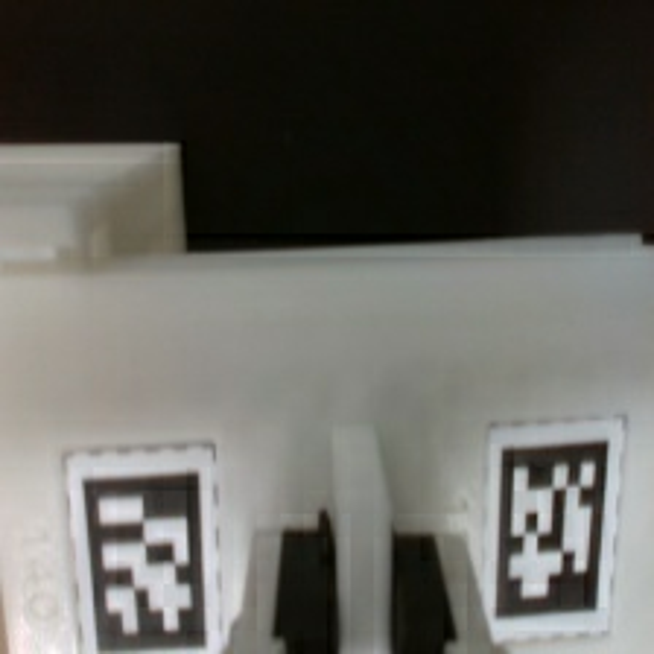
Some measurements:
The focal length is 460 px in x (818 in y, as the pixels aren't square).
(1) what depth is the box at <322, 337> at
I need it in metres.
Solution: 0.078 metres.
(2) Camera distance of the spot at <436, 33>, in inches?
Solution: 4.9 inches.
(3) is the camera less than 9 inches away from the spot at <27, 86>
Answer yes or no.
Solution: Yes.
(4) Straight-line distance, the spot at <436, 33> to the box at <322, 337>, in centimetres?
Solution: 7.2 centimetres.
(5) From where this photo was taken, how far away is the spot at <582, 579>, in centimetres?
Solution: 8.5 centimetres.
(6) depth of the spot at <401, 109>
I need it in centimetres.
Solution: 12.8 centimetres.
